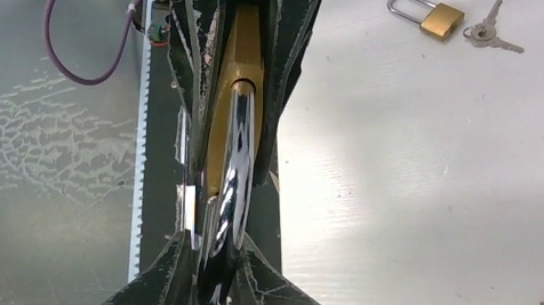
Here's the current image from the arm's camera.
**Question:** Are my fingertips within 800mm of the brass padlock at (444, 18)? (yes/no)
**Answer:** yes

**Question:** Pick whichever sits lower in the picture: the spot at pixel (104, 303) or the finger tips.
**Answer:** the spot at pixel (104, 303)

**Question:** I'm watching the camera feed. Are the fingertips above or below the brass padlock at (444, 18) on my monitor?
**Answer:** below

